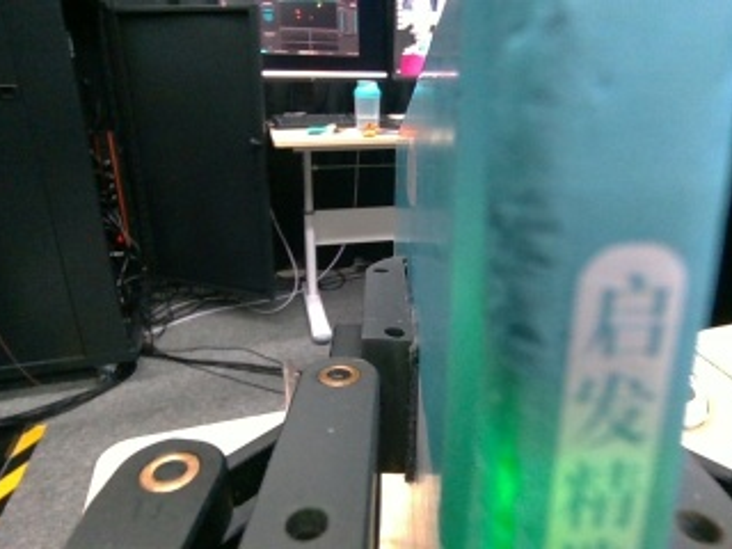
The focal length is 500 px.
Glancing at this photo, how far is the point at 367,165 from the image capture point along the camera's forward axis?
6.985 feet

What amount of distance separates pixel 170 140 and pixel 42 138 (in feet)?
1.745

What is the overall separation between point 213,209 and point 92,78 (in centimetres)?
57.5

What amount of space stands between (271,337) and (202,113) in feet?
2.762

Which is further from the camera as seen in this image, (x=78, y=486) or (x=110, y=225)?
(x=110, y=225)

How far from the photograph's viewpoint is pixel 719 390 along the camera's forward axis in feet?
1.657

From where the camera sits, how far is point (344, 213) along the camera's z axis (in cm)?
212.6

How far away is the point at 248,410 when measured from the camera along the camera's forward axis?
1493 millimetres

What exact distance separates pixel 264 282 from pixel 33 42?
1.024 meters

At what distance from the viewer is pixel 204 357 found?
1.764m

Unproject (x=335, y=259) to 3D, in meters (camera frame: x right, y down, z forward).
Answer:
(-0.138, -0.068, 2.282)

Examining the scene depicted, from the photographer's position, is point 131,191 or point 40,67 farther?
point 131,191

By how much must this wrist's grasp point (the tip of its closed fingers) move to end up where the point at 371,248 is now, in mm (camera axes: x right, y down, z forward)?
(16, -136, 2343)

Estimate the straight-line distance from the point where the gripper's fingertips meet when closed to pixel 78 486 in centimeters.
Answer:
140.4

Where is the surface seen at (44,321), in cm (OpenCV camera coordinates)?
(-94.1, 13.8, 148.4)

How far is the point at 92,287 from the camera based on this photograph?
4.923 feet

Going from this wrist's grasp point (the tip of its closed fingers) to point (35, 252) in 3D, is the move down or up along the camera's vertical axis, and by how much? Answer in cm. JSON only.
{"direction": "up", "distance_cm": 6.7}

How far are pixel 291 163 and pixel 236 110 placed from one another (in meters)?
0.379

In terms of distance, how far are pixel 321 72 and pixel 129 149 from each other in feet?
2.499

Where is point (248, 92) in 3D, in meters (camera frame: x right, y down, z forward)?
(-0.391, -0.608, 1.666)

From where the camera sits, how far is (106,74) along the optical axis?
174.2cm

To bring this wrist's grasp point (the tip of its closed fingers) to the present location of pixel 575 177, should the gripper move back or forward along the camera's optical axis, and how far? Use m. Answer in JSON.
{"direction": "back", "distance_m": 0.074}

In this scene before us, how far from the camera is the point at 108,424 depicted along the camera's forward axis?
142.9cm

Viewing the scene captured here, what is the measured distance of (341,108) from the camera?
195.3 cm

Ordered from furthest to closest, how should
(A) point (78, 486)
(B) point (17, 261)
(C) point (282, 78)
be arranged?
1. (C) point (282, 78)
2. (B) point (17, 261)
3. (A) point (78, 486)

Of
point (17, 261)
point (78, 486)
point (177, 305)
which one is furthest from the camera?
point (177, 305)
